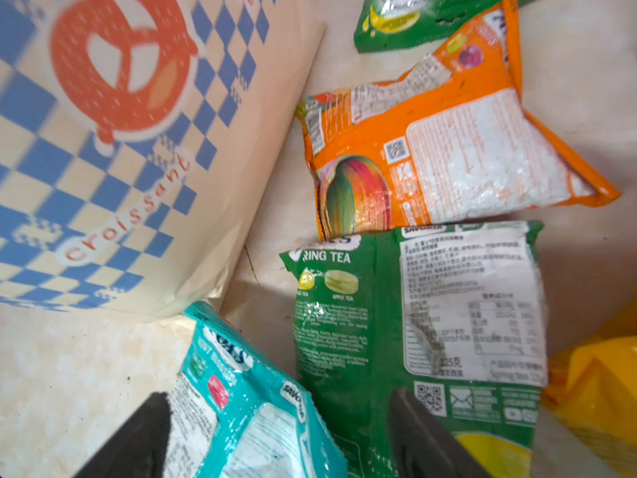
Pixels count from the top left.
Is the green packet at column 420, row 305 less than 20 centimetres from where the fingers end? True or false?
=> true
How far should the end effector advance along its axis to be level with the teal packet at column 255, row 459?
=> Ignoring sideways offset, the teal packet at column 255, row 459 is ahead of the fingertips along the approach axis by 33 millimetres.
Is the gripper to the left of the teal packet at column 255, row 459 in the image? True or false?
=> false
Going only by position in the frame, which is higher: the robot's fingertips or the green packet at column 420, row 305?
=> In the frame, the green packet at column 420, row 305 appears higher than the robot's fingertips.
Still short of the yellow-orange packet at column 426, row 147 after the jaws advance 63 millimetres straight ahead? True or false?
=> true
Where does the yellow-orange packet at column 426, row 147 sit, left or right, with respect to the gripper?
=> Compared with the jaws, the yellow-orange packet at column 426, row 147 is off to the right.
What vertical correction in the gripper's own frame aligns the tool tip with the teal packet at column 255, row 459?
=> The up/down move of the end effector in its own frame that lines it up with the teal packet at column 255, row 459 is 85 millimetres down.
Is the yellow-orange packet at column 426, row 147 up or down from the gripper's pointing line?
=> In the gripper's frame, pointing straight at the yellow-orange packet at column 426, row 147 requires the gripper to move up.
